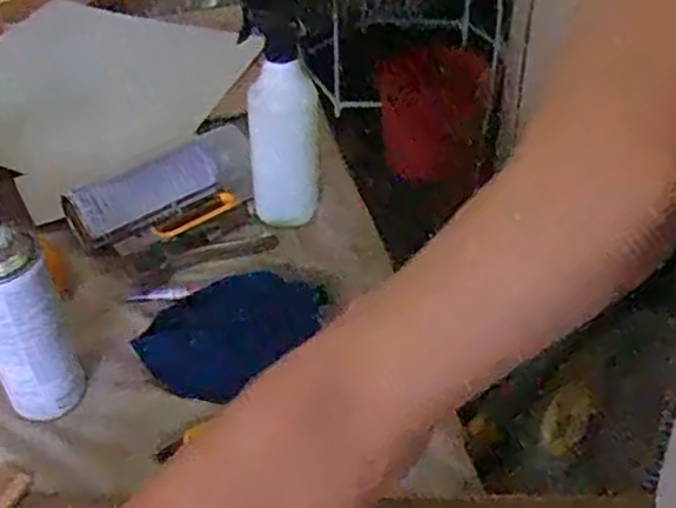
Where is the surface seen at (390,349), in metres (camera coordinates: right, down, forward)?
(0.023, 0.042, 0.337)

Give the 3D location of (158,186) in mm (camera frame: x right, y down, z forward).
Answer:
(-190, -71, 797)

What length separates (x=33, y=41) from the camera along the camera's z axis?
1.184m

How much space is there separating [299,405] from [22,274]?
0.283m

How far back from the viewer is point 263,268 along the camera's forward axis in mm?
764

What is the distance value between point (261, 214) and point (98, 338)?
0.218 metres

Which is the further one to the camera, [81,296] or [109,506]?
[81,296]

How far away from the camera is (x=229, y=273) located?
0.755 m

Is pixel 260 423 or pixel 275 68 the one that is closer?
pixel 260 423

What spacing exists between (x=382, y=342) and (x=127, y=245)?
0.500 metres

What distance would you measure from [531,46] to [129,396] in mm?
857

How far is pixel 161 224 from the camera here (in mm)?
796

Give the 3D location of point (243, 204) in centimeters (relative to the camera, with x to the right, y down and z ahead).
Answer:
(-10.4, -5.5, 83.8)

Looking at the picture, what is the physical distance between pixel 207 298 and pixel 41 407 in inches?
7.26

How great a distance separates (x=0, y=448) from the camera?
0.585 m

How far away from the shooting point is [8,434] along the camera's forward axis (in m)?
0.595

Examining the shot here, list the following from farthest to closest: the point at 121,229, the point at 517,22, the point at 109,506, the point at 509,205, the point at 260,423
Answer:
the point at 517,22 → the point at 121,229 → the point at 109,506 → the point at 260,423 → the point at 509,205

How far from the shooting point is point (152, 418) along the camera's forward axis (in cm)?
61.3

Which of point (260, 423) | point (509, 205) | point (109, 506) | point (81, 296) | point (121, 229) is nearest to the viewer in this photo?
point (509, 205)

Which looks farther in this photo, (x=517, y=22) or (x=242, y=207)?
(x=517, y=22)

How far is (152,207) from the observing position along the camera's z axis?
2.609 ft

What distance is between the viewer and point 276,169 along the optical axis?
77.9 centimetres

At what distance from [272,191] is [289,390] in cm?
45.4
